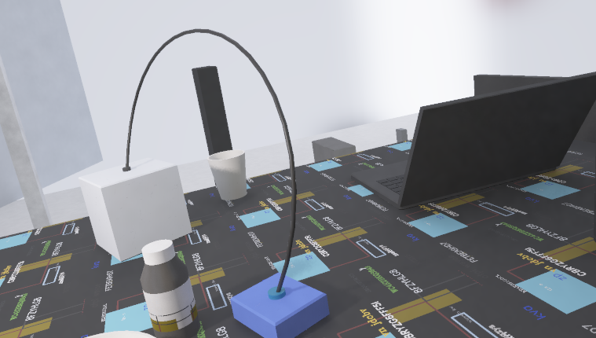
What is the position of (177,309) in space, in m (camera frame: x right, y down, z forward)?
(-0.120, 0.139, 0.465)

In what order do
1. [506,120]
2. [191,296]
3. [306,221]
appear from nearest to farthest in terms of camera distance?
[191,296], [506,120], [306,221]

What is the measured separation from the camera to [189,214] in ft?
2.782

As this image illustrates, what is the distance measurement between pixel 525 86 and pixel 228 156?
548 mm

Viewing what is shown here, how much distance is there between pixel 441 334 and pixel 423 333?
0.63 inches

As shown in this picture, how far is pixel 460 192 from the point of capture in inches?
28.97

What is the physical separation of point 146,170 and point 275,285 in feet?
1.040

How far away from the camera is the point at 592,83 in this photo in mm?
653

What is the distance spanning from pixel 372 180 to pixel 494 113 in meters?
0.266

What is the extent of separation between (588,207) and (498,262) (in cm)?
20.5

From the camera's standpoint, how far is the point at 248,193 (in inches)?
35.91

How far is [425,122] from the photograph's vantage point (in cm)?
59.7

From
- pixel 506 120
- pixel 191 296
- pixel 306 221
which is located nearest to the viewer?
pixel 191 296

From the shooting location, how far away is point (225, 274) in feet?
1.968

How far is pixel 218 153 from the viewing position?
36.20 inches

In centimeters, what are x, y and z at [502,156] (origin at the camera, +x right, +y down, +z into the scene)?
(31.4, -2.0, 70.4)

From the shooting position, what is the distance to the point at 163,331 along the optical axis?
469 mm

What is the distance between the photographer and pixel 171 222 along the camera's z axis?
73.0 cm

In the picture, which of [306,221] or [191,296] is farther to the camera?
[306,221]

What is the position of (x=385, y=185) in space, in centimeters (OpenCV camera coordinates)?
(15.0, 2.9, 79.6)

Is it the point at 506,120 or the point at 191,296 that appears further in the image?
the point at 506,120

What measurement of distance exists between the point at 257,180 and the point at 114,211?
367 mm
